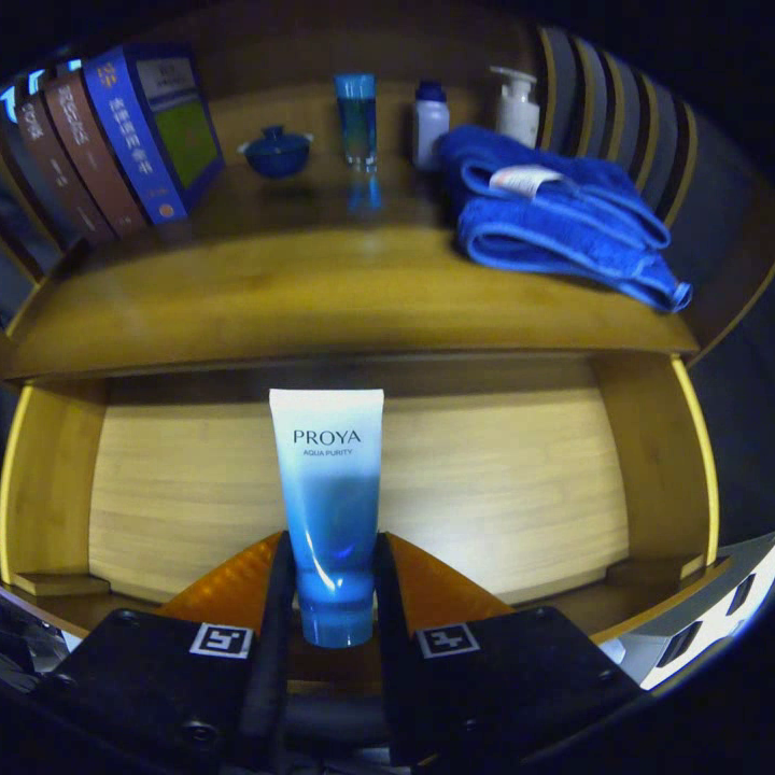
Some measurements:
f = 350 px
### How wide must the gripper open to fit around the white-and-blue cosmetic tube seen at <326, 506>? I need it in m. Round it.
0.03 metres

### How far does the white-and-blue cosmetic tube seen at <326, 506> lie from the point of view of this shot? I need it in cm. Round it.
12 centimetres

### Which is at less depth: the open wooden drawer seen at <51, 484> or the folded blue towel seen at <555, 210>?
the folded blue towel

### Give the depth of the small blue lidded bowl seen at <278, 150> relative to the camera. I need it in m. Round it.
0.23 metres

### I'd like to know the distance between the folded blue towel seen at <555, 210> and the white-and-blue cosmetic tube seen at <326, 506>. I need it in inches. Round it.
8 inches

